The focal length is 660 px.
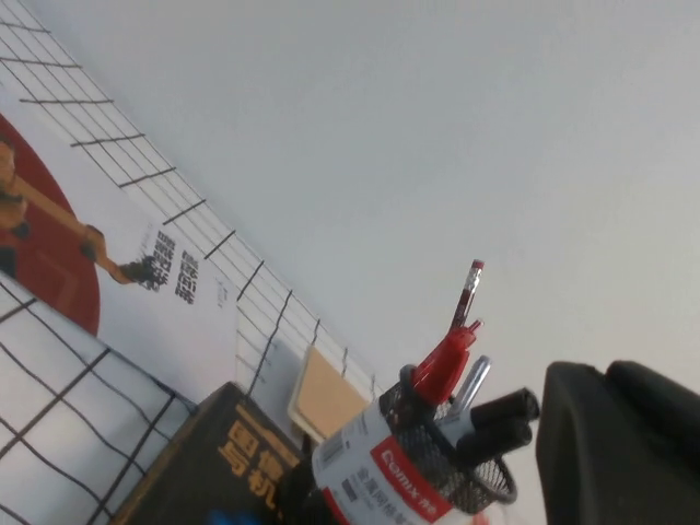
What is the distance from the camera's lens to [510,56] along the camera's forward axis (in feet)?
2.338

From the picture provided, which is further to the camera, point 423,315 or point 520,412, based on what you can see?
point 423,315

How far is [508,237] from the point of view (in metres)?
0.759

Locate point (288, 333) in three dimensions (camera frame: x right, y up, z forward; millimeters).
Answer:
(-65, -64, 672)

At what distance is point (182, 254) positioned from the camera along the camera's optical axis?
1.899ft

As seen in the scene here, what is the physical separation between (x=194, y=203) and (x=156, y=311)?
0.900ft

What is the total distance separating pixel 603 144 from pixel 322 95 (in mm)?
311

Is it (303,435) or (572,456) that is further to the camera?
(303,435)

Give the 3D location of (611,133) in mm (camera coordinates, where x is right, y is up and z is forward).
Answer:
(280, 146, 722)

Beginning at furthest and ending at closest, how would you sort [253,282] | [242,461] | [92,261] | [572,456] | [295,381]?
[253,282] > [295,381] > [92,261] > [242,461] > [572,456]

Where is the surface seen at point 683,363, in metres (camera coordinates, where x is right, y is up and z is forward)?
(0.385, -0.110, 0.781)

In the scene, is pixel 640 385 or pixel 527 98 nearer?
pixel 640 385

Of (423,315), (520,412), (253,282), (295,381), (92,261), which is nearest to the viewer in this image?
(520,412)

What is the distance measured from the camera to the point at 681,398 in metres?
0.097

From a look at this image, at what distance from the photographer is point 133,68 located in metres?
0.754

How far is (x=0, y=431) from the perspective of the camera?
0.290 metres

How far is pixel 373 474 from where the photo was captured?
33.7cm

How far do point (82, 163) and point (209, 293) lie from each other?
0.149m

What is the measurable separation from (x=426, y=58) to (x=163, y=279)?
38.5 centimetres

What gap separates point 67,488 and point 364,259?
51.5 centimetres

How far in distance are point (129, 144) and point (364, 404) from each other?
36.0cm

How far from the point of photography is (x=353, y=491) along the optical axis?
34.0cm

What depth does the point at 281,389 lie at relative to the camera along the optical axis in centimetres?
55.8
